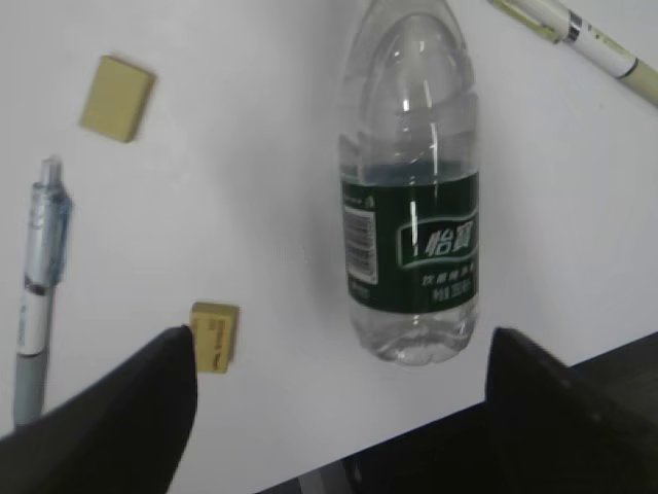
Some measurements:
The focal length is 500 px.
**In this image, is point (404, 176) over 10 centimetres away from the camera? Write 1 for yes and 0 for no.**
1

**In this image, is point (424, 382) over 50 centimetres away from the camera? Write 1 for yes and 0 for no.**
0

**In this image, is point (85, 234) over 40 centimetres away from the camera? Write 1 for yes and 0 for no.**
0

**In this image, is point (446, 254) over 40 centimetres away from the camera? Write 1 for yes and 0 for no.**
0

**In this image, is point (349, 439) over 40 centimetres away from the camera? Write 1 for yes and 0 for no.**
0

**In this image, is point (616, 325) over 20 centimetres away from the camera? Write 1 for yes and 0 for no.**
1

